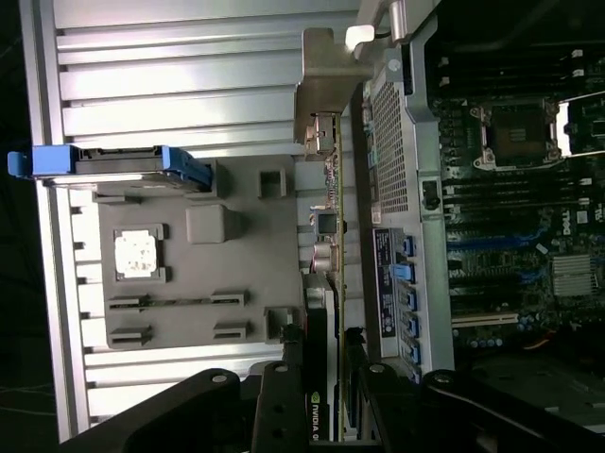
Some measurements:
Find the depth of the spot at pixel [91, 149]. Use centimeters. 26.2
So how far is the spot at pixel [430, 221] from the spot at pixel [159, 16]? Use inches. 14.8
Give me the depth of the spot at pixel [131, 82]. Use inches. 16.3
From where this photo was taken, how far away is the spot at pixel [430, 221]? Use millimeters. 253
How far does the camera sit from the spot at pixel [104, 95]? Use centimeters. 41.5
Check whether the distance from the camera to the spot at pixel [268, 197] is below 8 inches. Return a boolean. False
